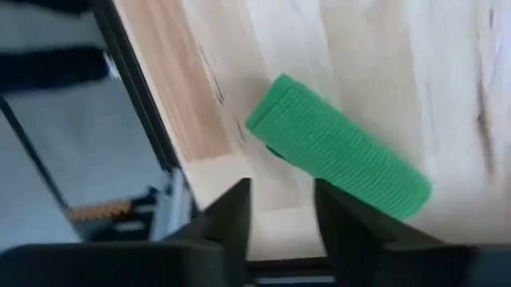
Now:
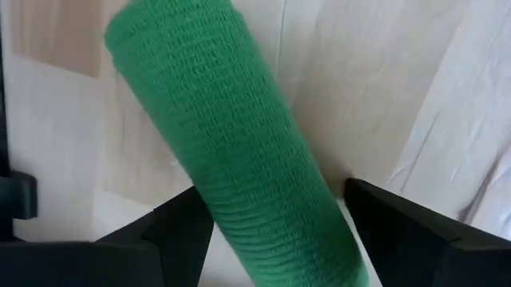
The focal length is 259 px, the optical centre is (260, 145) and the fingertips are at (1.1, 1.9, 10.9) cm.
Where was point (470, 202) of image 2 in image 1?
[480, 110]
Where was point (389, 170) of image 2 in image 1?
[417, 119]
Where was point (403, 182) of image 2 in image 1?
[430, 122]
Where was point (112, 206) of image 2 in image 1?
[278, 219]
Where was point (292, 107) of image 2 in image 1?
[343, 111]
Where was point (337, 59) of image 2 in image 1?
[353, 79]
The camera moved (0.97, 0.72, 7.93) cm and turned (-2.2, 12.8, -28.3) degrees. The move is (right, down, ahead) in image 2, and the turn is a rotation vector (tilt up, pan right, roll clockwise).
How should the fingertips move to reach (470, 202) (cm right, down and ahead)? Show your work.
Same point in image 1: (480, 110)
Lens distortion: small
Without the rotation = (480, 110) rotated by (2.2, -12.8, 28.3) degrees = (391, 186)
Disparity in x = 391 - 470 = -79 px
Pixels from centre = 391 - 260 = 131 px
Depth = (focal length × move right - pixels from centre × move ahead) / disparity = (259 × 0.97 - 131 × 7.93) / (-79) = (251.23 - 1038.83) / (-79) = -787.6 / (-79) = 10.0 cm
Right of the camera = (x - centre x) × depth / focal length = (470 - 260) × 10.0 / 259 = 8.1 cm
Down from the camera = (y - centre y) × depth / focal length = (202 - 145) × 10.0 / 259 = 2.2 cm
From the fingertips = (right, down, depth) - fingertips = (8.1, 2.2, 10.0) - (1.1, 1.9, 10.9) = (7.0, 0.3, -0.9) cm
Between the fingers? no
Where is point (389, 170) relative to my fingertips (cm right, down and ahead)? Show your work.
Same point in image 1: (417, 119)
Lens distortion: small
Without the rotation = (417, 119) rotated by (2.2, -12.8, 28.3) degrees = (345, 169)
Disparity in x = 345 - 389 = -44 px
Pixels from centre = 345 - 260 = 85 px
Depth = (focal length × move right - pixels from centre × move ahead) / disparity = (259 × 0.97 - 85 × 7.93) / (-44) = (251.23 - 674.05) / (-44) = -422.82 / (-44) = 9.6 cm
Right of the camera = (x - centre x) × depth / focal length = (389 - 260) × 9.6 / 259 = 4.8 cm
Down from the camera = (y - centre y) × depth / focal length = (170 - 145) × 9.6 / 259 = 0.9 cm
From the fingertips = (right, down, depth) - fingertips = (4.8, 0.9, 9.6) - (1.1, 1.9, 10.9) = (3.7, -1.0, -1.3) cm
Between the fingers? maybe
